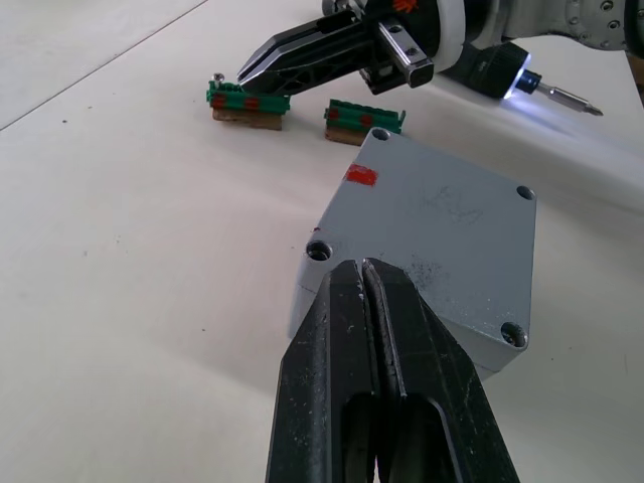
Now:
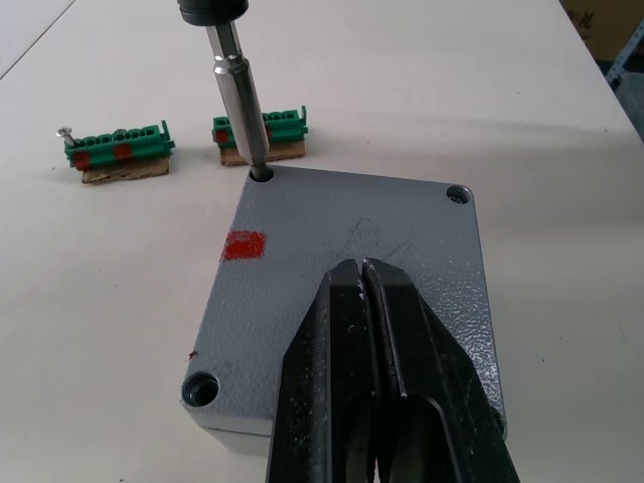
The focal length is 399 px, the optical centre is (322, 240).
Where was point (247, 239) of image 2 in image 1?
[363, 172]
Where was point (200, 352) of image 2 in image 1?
[322, 229]
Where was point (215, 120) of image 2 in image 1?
[332, 101]
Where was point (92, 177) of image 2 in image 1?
[220, 116]
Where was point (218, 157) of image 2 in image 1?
[324, 130]
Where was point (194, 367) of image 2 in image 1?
[316, 237]
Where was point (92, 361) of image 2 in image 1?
[196, 245]
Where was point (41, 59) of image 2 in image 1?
[198, 20]
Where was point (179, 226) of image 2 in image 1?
[281, 172]
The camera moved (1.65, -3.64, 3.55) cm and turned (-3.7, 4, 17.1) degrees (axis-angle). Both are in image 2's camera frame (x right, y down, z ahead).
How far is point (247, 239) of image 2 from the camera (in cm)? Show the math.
Same point in image 1: (363, 172)
Lens distortion: small
Corrected for the turn = (363, 172) rotated by (3.7, -4, -17.1) degrees = (310, 141)
Shift in y = 141 - 239 = -98 px
Pixels from centre = 141 - 240 = -99 px
Depth = (focal length · move down - pixels from centre · move ahead) / shift = (399 · (-3.64) - (-99) · 3.55) / (-98) = (-1452.36 - (-351.45)) / (-98) = -1100.91 / (-98) = 11.2 cm
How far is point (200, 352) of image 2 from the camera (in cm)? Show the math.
Same point in image 1: (322, 229)
Lens distortion: small
Corrected for the turn = (322, 229) rotated by (3.7, -4, -17.1) degrees = (287, 208)
Shift in y = 208 - 352 = -144 px
Pixels from centre = 208 - 240 = -32 px
Depth = (focal length · move down - pixels from centre · move ahead) / shift = (399 · (-3.64) - (-32) · 3.55) / (-144) = (-1452.36 - (-113.6)) / (-144) = -1338.76 / (-144) = 9.3 cm
